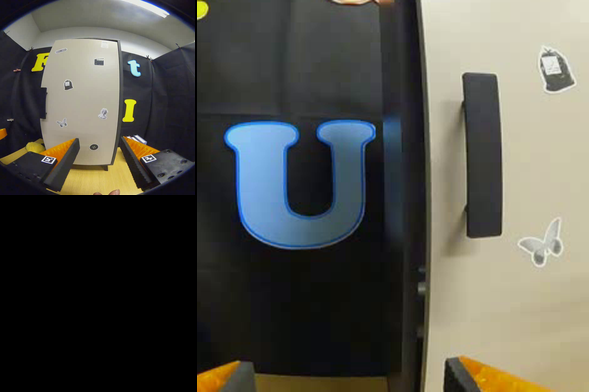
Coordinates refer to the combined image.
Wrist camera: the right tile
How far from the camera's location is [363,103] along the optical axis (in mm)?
834

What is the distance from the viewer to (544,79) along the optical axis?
0.322 m

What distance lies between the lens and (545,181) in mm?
327

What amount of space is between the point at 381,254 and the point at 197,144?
0.478 meters

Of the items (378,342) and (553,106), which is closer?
(553,106)

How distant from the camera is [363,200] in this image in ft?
2.740

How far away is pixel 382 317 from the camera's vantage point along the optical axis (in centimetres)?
85.3

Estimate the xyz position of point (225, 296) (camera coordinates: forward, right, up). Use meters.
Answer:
(0.790, -0.360, -0.255)

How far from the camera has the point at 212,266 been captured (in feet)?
2.565

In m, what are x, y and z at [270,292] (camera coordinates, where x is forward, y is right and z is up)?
(0.809, -0.260, -0.241)

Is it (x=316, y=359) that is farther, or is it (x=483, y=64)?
(x=316, y=359)

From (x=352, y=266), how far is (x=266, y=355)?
31.5 cm

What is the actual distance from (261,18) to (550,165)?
770 mm

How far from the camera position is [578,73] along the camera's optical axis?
0.329m

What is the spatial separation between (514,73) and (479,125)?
68mm

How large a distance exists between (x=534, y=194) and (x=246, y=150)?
636 millimetres

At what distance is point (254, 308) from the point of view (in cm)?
80.5

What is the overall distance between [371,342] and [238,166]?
0.531m

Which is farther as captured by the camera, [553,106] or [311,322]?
[311,322]

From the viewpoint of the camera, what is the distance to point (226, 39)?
2.545 ft

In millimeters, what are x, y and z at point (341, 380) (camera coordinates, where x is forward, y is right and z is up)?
(807, -105, -473)
